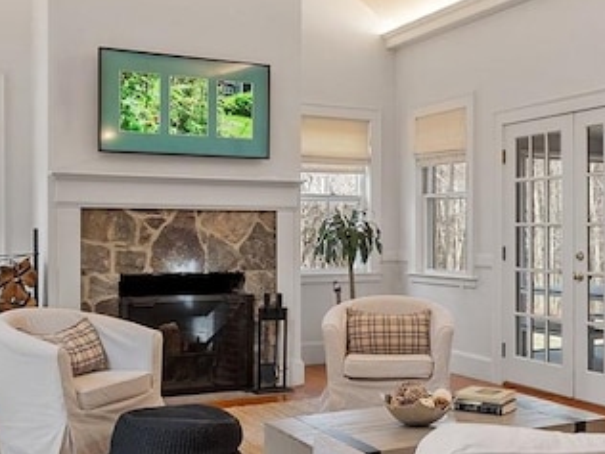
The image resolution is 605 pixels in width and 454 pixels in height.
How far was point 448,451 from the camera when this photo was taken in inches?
57.8

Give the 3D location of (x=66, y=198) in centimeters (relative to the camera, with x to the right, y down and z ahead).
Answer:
(-155, -19, 579)

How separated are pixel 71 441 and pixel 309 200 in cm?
379

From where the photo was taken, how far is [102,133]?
5858mm

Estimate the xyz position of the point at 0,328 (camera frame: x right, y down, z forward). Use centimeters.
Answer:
(-152, 51, 448)

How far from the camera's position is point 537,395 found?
19.7 ft

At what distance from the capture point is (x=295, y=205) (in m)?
6.44

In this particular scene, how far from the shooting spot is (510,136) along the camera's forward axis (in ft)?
21.0

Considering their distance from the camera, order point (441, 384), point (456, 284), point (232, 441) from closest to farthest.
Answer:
point (232, 441)
point (441, 384)
point (456, 284)

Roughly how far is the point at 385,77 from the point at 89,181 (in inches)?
123

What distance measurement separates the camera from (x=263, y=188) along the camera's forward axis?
633 centimetres

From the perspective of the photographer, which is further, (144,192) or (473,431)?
(144,192)

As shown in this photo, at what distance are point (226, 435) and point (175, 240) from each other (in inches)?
94.2

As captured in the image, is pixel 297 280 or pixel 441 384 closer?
pixel 441 384

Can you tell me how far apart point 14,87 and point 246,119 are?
66.4 inches

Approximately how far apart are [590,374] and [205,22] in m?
3.67

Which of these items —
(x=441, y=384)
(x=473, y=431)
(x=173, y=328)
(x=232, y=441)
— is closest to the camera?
(x=473, y=431)

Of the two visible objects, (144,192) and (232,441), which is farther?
(144,192)

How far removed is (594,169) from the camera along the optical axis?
18.3ft

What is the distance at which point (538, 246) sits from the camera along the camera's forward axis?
20.2 feet

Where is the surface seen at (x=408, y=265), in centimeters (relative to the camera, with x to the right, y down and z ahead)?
(97, 35, 767)

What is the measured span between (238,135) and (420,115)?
6.48 feet

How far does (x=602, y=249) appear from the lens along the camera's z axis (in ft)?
18.2
